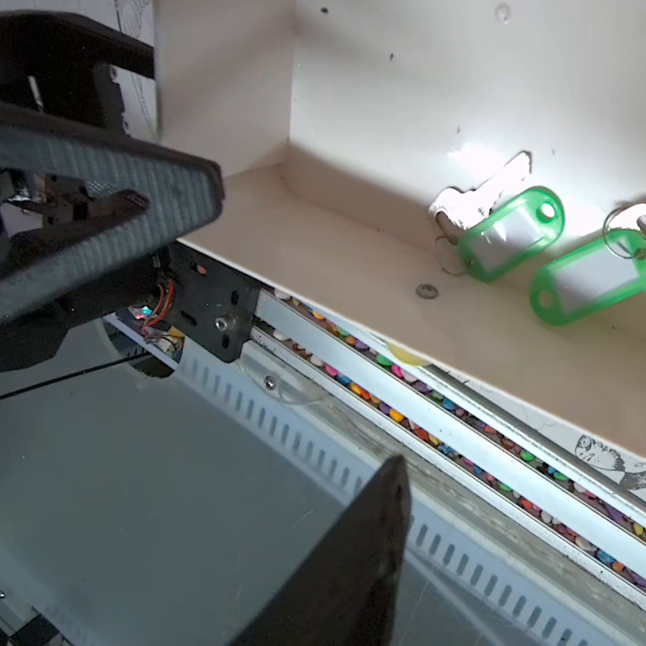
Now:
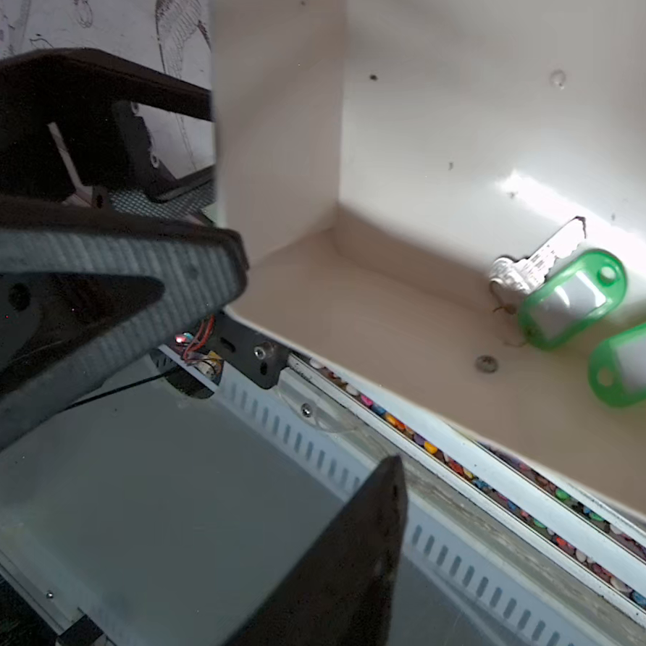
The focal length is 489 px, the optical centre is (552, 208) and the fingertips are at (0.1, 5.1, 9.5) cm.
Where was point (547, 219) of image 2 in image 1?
[492, 153]
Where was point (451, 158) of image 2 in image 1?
[399, 97]
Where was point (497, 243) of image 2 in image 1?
[442, 178]
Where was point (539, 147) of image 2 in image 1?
[483, 83]
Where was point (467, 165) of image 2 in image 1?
[414, 104]
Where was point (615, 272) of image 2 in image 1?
[554, 210]
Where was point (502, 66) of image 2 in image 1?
[447, 3]
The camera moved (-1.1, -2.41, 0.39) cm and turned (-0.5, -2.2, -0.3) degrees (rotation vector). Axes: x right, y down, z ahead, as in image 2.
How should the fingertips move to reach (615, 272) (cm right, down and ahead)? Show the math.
Match in image 1: (554, 210)
Lens distortion: small
With the camera's turn undone = (554, 210) rotated by (0.5, 2.2, 0.3) degrees = (573, 206)
Shift in y = 206 - 272 = -66 px
Pixels from centre = 206 - 208 = -2 px
Depth = (focal length * move down - pixels from centre * move ahead) / shift = (489 * (-2.41) - (-2) * 0.39) / (-66) = (-1178.49 - (-0.78)) / (-66) = -1177.71 / (-66) = 17.8 cm
Right of the camera = (x - centre x) * depth / focal length = (615 - 552) * 17.8 / 489 = 2.3 cm
Down from the camera = (y - centre y) * depth / focal length = (272 - 208) * 17.8 / 489 = 2.3 cm
From the fingertips = (right, down, depth) - fingertips = (2.3, 2.3, 17.8) - (0.1, 5.1, 9.5) = (2.2, -2.8, 8.3) cm
Between the fingers? no
